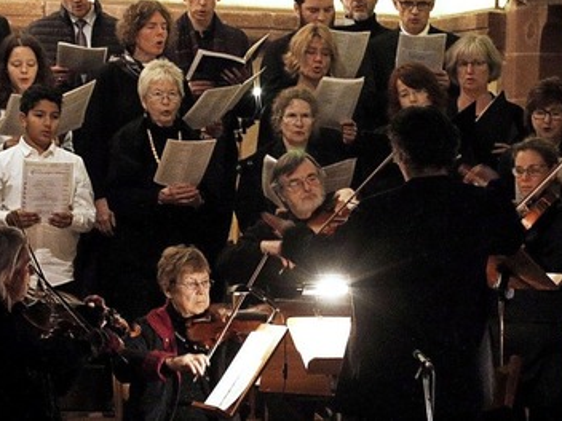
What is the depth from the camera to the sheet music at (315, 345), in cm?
985.0
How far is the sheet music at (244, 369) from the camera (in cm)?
985.0
